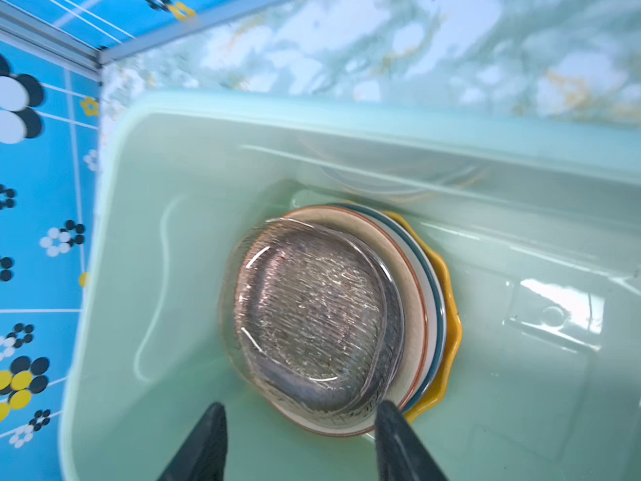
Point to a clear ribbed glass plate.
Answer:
(310,323)

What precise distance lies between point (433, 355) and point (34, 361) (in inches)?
24.68

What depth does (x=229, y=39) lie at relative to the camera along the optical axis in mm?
391

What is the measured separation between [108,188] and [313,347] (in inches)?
7.79

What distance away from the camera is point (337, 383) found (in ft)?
0.900

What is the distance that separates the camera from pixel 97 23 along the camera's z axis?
45.9 centimetres

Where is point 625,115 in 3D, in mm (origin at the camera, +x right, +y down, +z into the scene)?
(212, -83, 250)

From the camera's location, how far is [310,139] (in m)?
0.139

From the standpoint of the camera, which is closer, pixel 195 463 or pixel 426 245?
pixel 195 463

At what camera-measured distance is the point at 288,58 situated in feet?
1.171

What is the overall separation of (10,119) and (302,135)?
0.584 meters

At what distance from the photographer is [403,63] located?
0.309 metres

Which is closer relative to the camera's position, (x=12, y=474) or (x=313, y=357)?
(x=313, y=357)

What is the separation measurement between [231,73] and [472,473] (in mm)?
446

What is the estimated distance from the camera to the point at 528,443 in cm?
26.4

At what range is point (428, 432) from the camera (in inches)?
11.42

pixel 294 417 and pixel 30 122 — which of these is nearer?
pixel 294 417

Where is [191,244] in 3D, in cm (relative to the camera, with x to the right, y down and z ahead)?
(-10.6, 0.3, 25.8)
